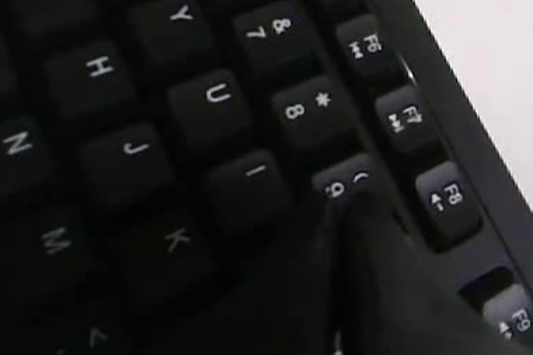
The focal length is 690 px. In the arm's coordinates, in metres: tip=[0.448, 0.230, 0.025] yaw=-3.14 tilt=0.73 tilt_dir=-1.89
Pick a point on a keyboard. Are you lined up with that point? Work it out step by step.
Keyboard: at (156, 32)
Going straight down, the gripper lands at: (311, 284)
Error right in the image ~ -0.034 m
Error up in the image ~ 0.049 m
Image right, in the arm's axes = (cos(yaw), sin(yaw)) = (cos(-3.14), sin(-3.14)) = (-1.000, -0.002)
Image up, in the arm's axes = (-sin(yaw), cos(yaw)) = (0.002, -1.000)
Move = error right * image right + error up * image up = -0.034 * (-1.000, -0.002) + 0.049 * (0.002, -1.000) = (0.034, -0.049) m
Goal = tip + move = (0.448, 0.230) + (0.034, -0.049) = (0.482, 0.181) m
Distance to move = sqrt(0.034**2 + (-0.049)**2) = 0.060 m
Lined up (within 0.02 m)? 0.060 >= 0.02, so no
